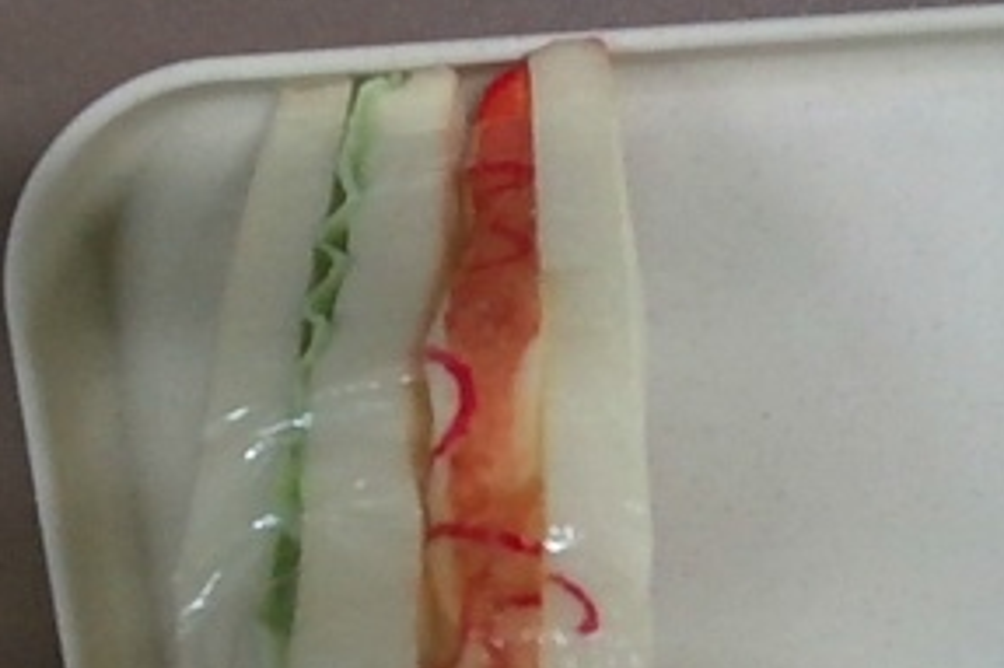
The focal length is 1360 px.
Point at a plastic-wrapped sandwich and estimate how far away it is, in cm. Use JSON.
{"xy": [411, 578], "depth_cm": 12.8}
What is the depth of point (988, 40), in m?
0.20
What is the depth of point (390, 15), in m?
0.20
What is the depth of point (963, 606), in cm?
22.0
